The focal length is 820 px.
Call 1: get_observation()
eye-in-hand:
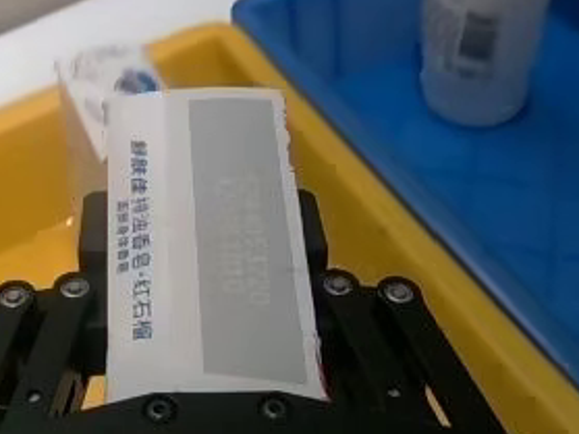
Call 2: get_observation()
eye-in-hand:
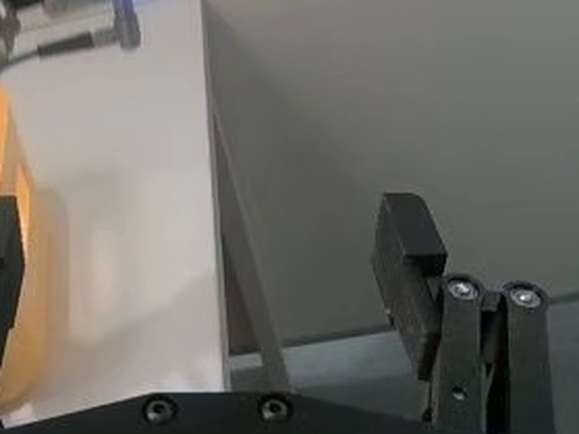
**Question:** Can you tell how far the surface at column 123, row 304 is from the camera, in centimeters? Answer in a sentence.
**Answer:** Along the camera's viewing axis, the surface at column 123, row 304 is 50.3 cm out.

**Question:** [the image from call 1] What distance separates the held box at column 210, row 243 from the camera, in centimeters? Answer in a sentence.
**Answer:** The z-distance from the camera to the held box at column 210, row 243 is 14.5 cm.

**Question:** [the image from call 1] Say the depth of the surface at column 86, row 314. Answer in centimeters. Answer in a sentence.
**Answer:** The range from the camera to the surface at column 86, row 314 is 14.2 cm.

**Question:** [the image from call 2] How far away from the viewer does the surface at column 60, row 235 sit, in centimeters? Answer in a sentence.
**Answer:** The surface at column 60, row 235 is at a depth of 56.5 cm.

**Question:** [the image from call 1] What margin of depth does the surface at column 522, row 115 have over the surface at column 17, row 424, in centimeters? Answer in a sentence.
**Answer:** How much farther the surface at column 522, row 115 is than the surface at column 17, row 424 from the camera: 28.2 cm.

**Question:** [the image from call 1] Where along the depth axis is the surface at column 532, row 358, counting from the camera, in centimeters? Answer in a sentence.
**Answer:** Along the camera's viewing axis, the surface at column 532, row 358 is 24.7 cm out.

